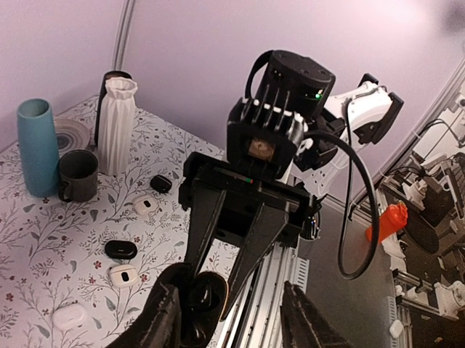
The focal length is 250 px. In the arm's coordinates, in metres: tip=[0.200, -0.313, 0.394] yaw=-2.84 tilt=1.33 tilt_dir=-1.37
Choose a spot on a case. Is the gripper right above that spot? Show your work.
Case: at (197, 293)
Spot straight below the gripper: (204, 317)
Offset right in the image ≈ -0.006 m
Offset up in the image ≈ 0.011 m
Image right, in the arm's axes = (cos(yaw), sin(yaw)) = (cos(-2.84), sin(-2.84)) = (-0.955, -0.297)
Image up, in the arm's axes = (-sin(yaw), cos(yaw)) = (0.297, -0.955)
Move = offset right × image right + offset up × image up = -0.006 × (-0.955, -0.297) + 0.011 × (0.297, -0.955) = (0.009, -0.009) m
Target = tip + move = (0.200, -0.313) + (0.009, -0.009) = (0.209, -0.322) m
Length of the move = √(0.009² + (-0.009)²) = 0.013 m
Lined up (within 0.02 m)? 0.013 < 0.02, so yes
